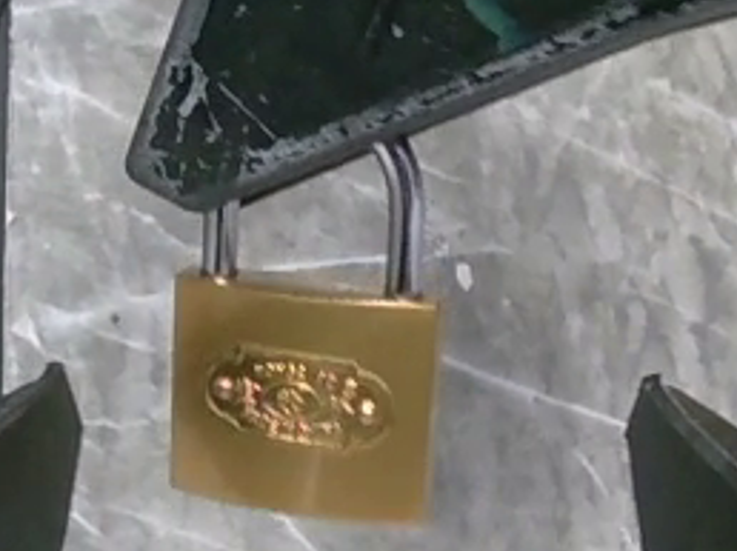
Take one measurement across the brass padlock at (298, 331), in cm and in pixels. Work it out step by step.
True size ≈ 3.6 cm
Edge pixels: (175, 331), (438, 331)
Apparent size = 438 - 175 = 263 px
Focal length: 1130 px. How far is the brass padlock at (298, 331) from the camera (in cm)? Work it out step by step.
Depth = focal length * true size / apparent size = 1130 * 3.6 / 263 = 15.5 cm
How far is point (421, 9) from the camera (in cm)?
13.0
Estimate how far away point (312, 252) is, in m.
0.33
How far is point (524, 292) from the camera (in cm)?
34.6
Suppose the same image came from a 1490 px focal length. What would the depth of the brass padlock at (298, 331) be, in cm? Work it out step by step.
Depth = focal length * true size / apparent size = 1490 * 3.6 / 263 = 20.4 cm
